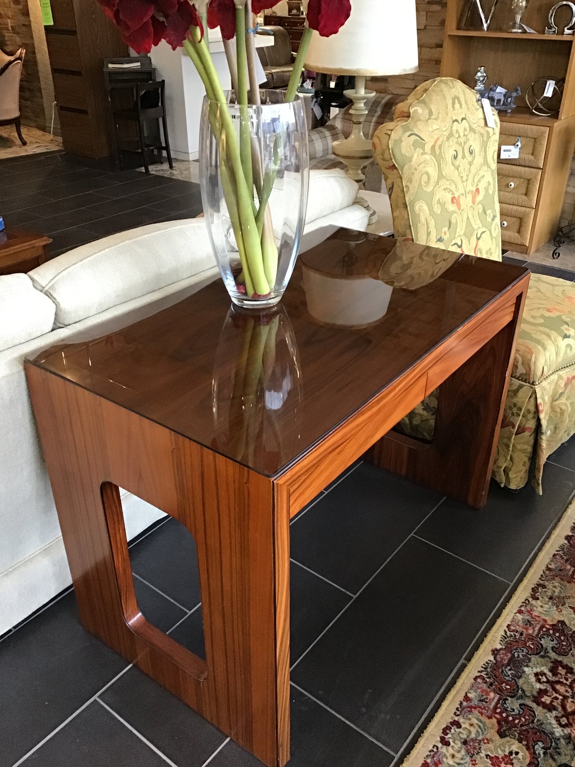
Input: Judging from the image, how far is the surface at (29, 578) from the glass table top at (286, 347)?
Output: 0.99 m
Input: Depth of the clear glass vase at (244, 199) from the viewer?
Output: 2.30 m
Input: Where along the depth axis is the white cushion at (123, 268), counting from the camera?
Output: 2.63 m
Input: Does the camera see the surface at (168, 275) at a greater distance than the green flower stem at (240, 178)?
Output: yes
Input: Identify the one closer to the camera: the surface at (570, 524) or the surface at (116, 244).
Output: the surface at (116, 244)
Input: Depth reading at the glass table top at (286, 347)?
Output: 2.32 m
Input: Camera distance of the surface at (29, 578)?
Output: 2.67 m
